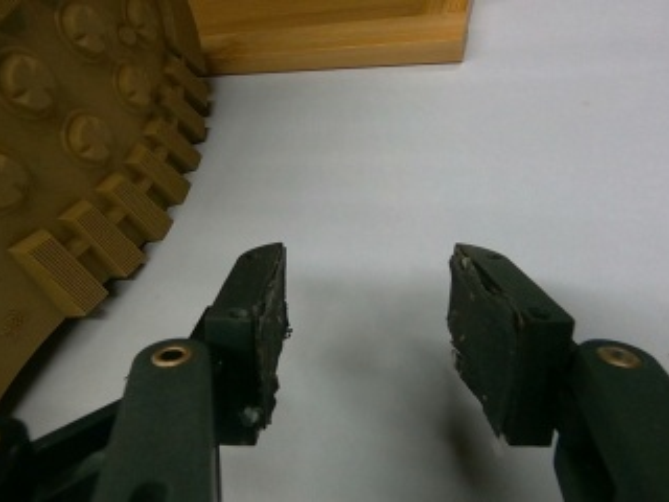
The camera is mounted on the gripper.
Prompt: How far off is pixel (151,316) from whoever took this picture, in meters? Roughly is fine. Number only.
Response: 0.15

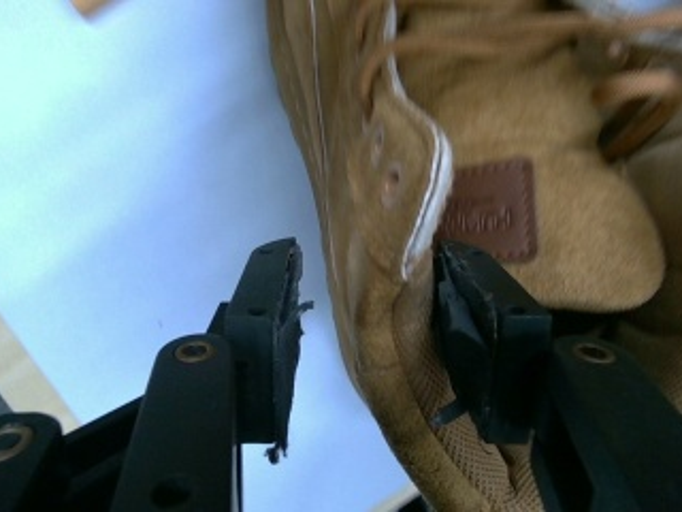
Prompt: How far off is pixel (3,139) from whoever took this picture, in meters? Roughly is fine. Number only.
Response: 0.22

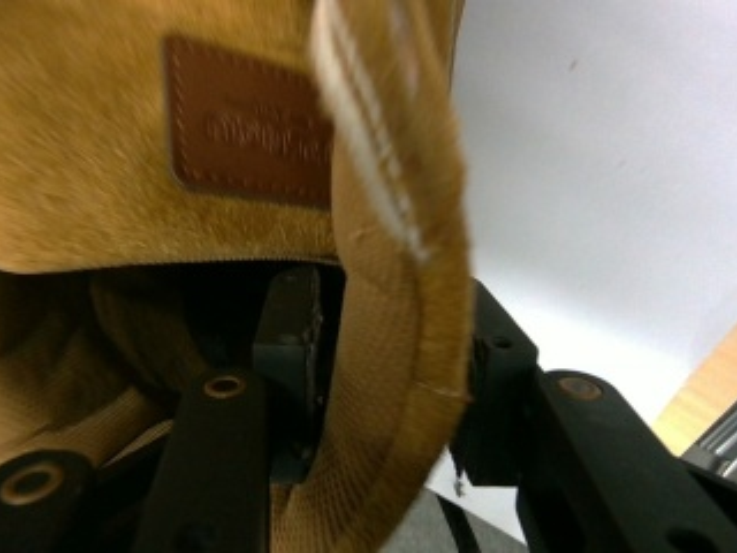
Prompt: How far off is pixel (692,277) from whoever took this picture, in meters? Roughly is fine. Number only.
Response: 0.21

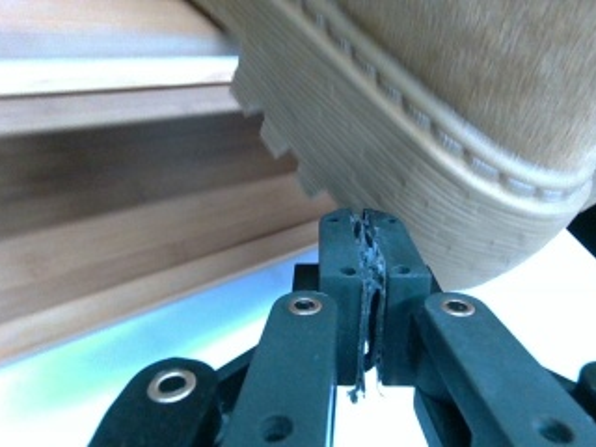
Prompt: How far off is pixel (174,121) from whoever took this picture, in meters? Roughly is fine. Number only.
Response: 0.37

